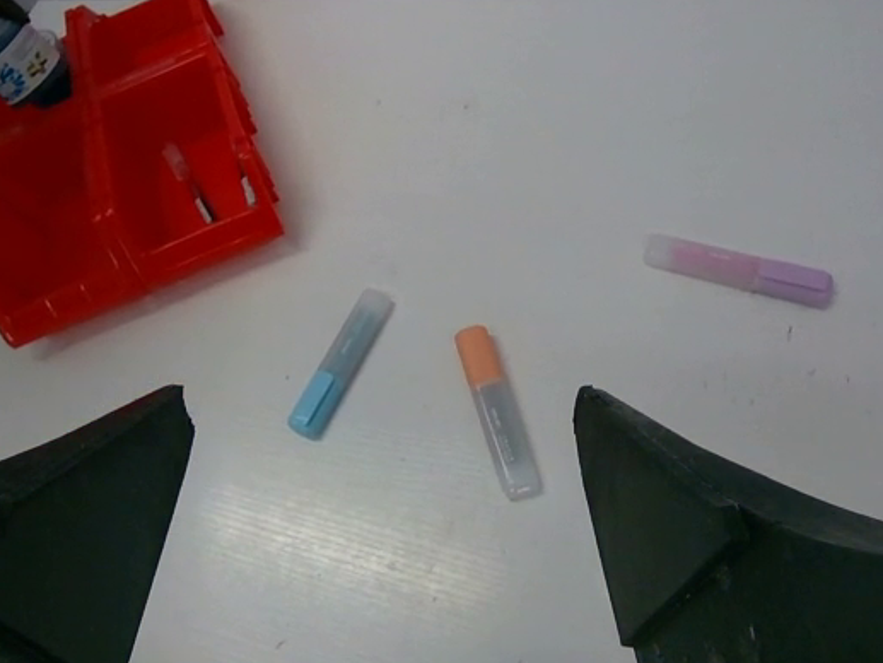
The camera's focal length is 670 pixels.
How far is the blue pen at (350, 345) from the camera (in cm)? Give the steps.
Actual size: about 11.7 cm
Endpoints: (301, 433), (380, 293)
Apparent size = sqrt((380 - 301)^2 + (433 - 293)^2) = 161 px
Distance from the camera = focal length * actual size / apparent size = 670 * 11.7 / 161 = 48.7 cm
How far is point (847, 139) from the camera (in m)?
0.485
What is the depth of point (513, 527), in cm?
41.2
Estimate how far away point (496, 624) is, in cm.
38.9
